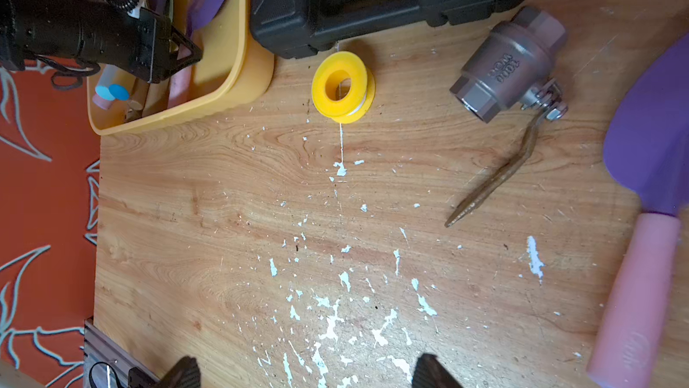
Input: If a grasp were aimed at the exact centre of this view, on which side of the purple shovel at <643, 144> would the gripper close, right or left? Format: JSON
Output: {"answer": "left"}
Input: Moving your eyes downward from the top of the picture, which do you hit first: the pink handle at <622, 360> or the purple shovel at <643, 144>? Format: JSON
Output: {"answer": "the purple shovel"}
